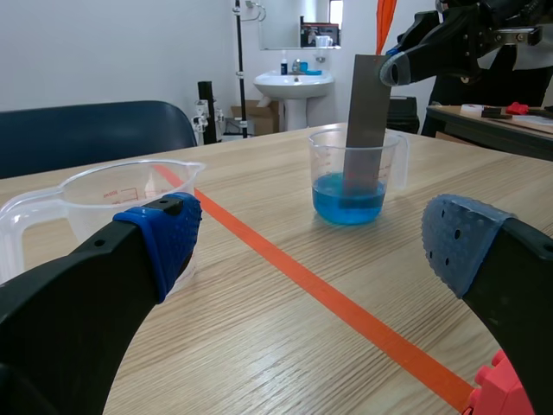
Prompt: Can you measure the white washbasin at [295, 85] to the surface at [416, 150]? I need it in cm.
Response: That's roughly 198.0cm.

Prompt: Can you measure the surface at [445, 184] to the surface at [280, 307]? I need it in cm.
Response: That's roughly 34.8cm.

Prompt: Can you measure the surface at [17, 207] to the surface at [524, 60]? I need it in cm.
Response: That's roughly 147.1cm.

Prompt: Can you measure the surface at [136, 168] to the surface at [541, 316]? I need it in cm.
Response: That's roughly 26.8cm.

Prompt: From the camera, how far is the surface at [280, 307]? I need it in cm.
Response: 24.4cm.

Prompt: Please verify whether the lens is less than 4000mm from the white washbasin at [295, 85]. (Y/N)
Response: Y

